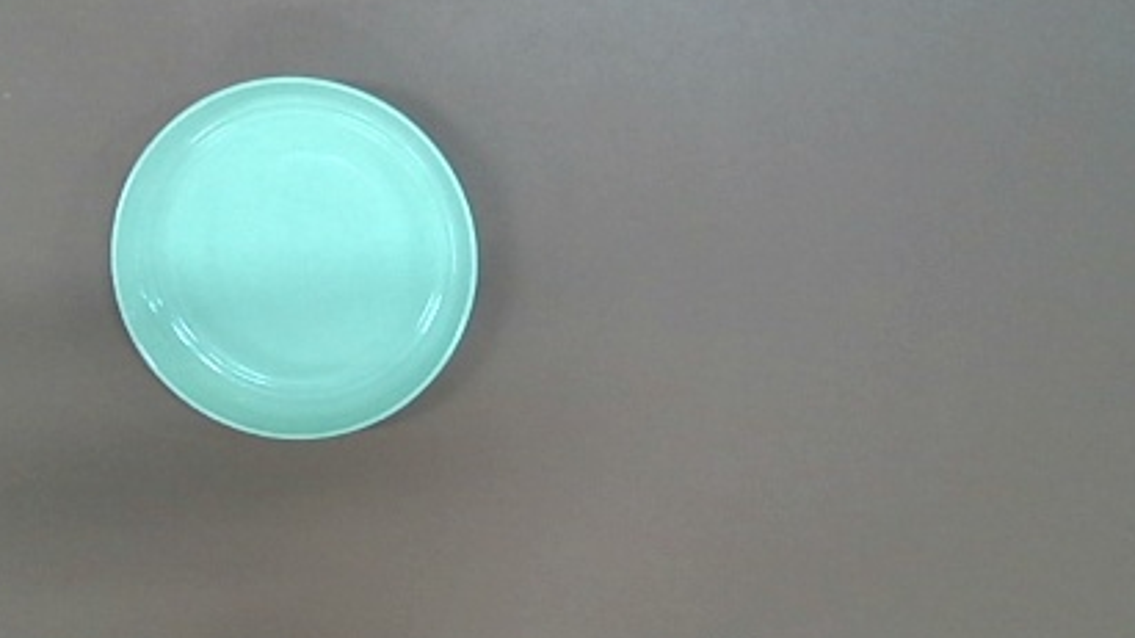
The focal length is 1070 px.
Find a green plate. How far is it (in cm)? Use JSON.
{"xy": [296, 236], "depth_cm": 59.9}
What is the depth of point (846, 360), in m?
0.61
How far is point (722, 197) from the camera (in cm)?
59.7
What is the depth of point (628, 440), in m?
0.62
